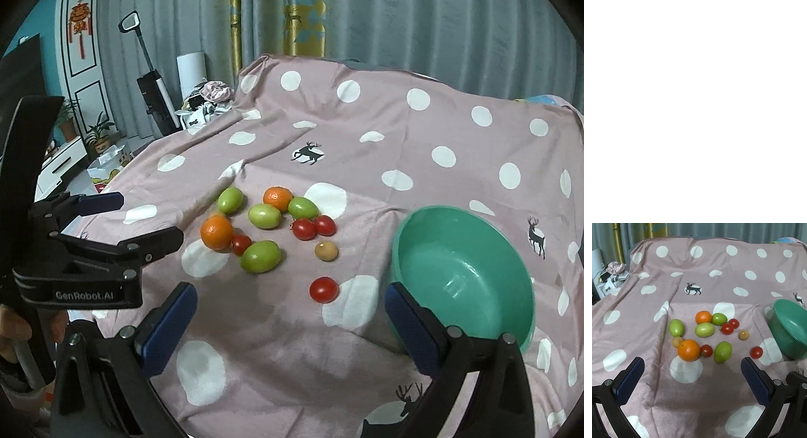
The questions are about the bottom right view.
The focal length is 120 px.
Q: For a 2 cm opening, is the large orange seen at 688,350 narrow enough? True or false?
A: False
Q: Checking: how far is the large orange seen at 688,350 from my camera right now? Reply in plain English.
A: The camera's distance to the large orange seen at 688,350 comes out to 21.8 cm.
